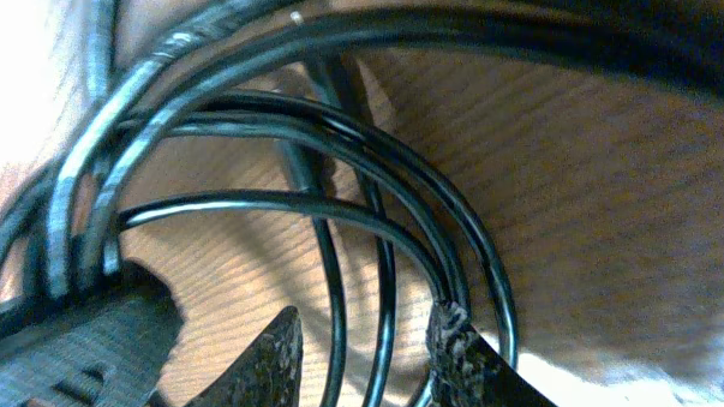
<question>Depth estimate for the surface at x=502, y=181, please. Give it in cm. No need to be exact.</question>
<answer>9 cm</answer>
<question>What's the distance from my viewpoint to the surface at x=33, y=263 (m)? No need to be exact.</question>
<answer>0.08 m</answer>
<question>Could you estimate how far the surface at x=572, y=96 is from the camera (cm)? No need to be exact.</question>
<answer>7 cm</answer>
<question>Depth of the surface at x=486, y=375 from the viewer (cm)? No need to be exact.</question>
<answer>6 cm</answer>
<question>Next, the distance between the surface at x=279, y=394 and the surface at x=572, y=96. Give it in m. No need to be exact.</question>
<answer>0.08 m</answer>
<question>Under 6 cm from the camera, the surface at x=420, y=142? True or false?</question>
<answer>false</answer>
